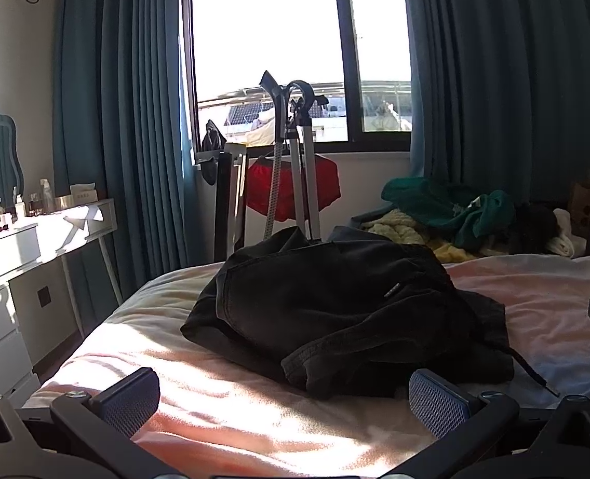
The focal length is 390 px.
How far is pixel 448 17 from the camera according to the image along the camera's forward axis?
1569mm

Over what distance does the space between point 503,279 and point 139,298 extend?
0.68 meters

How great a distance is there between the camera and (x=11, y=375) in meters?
0.98

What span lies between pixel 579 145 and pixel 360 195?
1302 mm

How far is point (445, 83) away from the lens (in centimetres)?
165.4

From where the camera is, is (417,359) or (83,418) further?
(417,359)

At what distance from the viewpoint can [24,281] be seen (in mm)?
1567

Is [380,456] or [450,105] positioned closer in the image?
[380,456]

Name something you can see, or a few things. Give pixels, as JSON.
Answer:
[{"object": "window", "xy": [296, 31]}]

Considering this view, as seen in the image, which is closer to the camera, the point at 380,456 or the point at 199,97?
the point at 380,456

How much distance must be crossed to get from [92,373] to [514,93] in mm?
2044

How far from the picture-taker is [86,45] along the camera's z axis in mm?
1731

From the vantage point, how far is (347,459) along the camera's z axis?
0.29 m

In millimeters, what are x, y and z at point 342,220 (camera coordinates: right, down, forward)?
(235, -96, 1915)

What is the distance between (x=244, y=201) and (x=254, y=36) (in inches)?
43.52

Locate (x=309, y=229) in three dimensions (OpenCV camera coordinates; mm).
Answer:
(52, -35, 1359)

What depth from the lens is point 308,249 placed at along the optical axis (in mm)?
488

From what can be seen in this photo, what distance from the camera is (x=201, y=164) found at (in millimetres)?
1921
